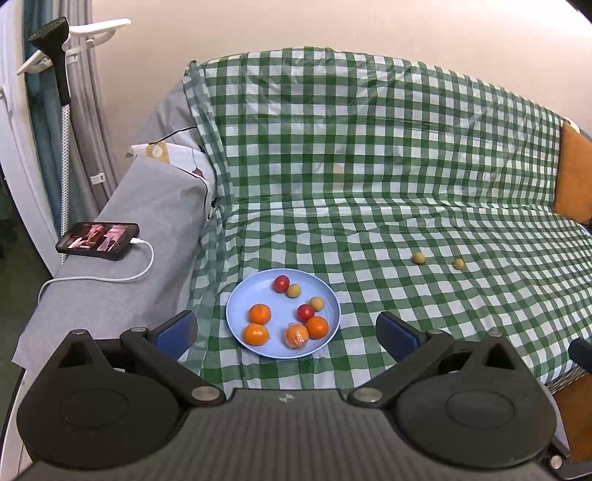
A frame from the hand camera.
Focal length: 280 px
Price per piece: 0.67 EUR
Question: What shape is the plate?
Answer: Round.

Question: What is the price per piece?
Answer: The price is 0.67 EUR per piece.

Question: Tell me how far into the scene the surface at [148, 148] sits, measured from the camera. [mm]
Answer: 605

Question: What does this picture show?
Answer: A black gripper reaches toward a plate of small round fruit-like items on a sofa covered with a green and white checked cloth, with a phone plugged into a cable on the grey armrest.

